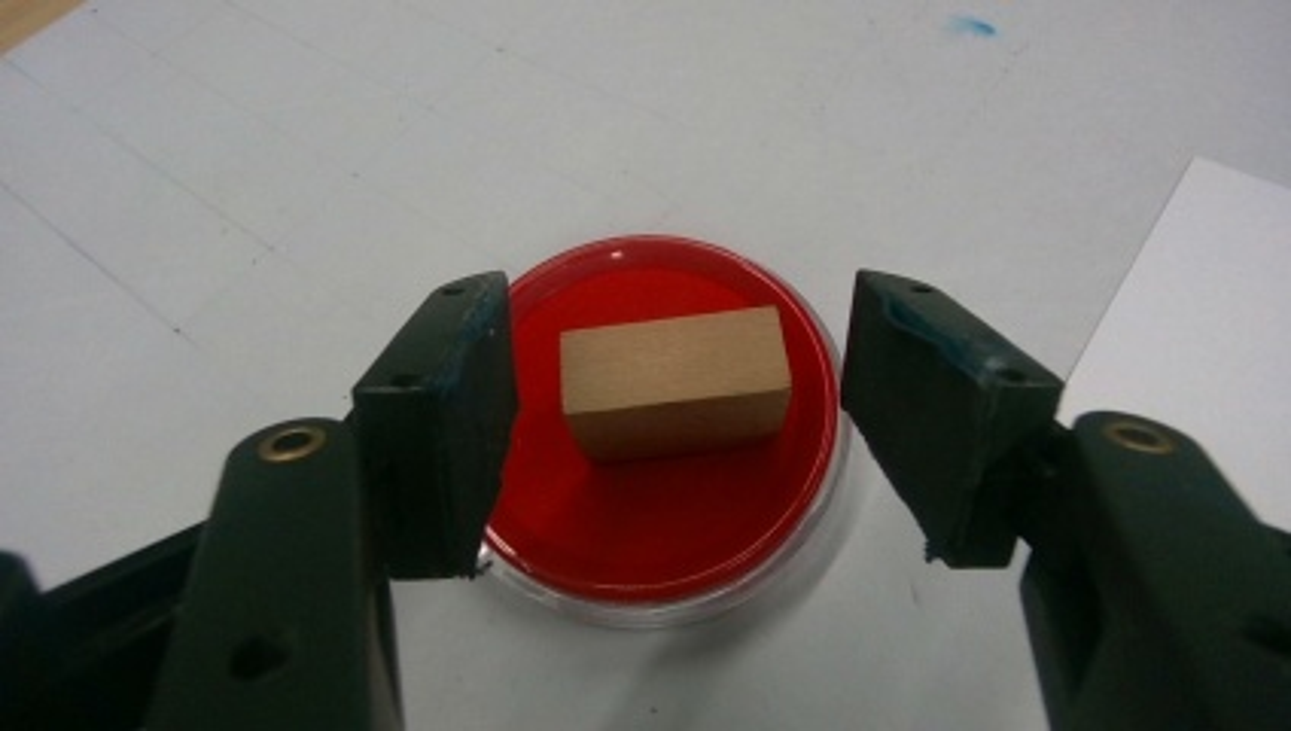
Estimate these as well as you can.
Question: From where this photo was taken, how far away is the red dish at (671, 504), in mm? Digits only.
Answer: 117

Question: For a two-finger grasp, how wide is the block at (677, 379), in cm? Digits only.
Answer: 3.6

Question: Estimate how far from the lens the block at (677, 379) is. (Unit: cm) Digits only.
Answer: 10.2

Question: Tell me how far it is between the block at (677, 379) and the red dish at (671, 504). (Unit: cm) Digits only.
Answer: 2.7

